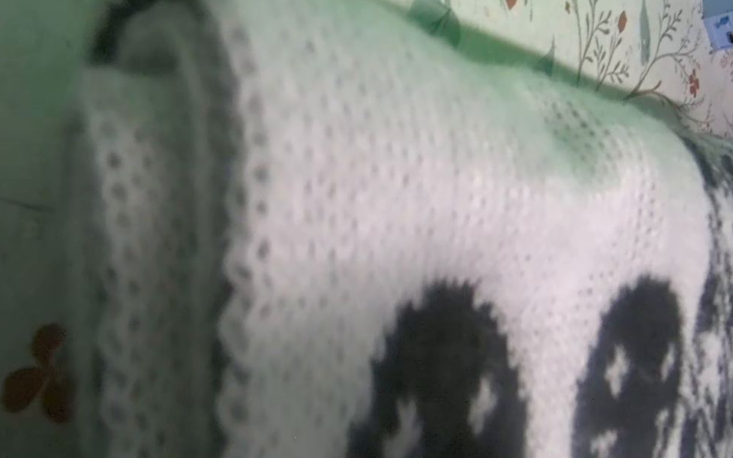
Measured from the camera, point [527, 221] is 9.4 centimeters away.
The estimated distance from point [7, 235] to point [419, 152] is 6.7 centimeters.
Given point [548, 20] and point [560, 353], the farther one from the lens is point [548, 20].
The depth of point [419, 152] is 7.3 centimeters.
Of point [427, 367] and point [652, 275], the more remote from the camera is point [652, 275].
